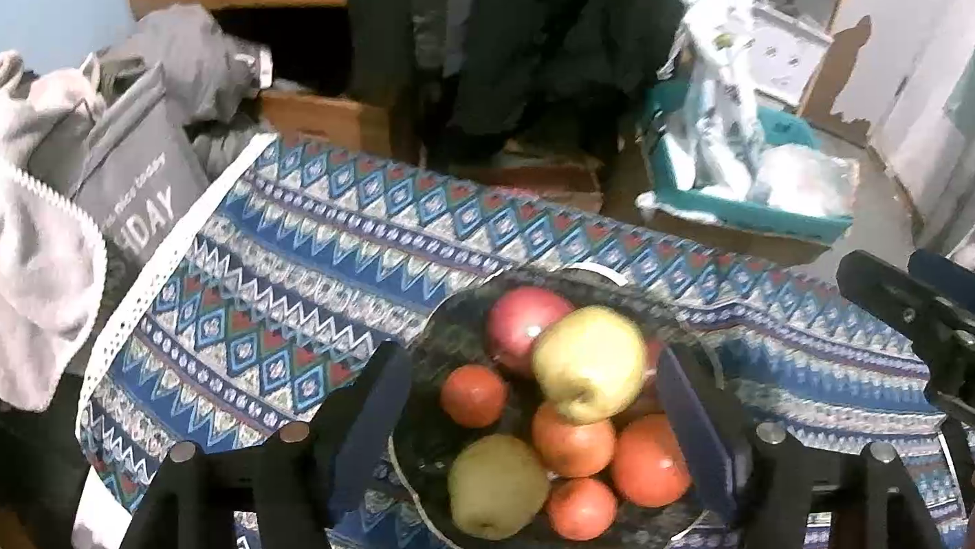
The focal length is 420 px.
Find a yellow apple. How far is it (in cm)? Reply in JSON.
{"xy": [590, 364], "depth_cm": 21.9}
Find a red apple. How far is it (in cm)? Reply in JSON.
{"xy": [524, 326], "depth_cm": 28.5}
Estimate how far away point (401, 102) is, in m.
0.755
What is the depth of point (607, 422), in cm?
26.1
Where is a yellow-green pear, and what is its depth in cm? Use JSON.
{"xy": [496, 488], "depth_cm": 21.7}
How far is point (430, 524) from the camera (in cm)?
20.3
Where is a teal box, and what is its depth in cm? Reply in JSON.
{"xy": [740, 185], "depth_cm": 57.1}
